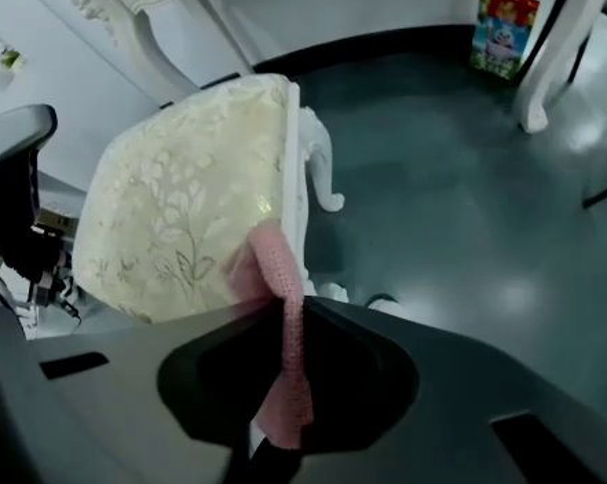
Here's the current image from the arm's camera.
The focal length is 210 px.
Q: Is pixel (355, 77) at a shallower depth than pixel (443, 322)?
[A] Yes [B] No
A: [B]
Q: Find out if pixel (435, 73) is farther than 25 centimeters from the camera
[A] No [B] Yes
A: [B]
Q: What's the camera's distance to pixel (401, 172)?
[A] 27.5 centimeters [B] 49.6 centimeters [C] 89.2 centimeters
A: [B]
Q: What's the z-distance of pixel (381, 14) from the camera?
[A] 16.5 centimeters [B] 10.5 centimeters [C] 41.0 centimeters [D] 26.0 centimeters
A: [C]
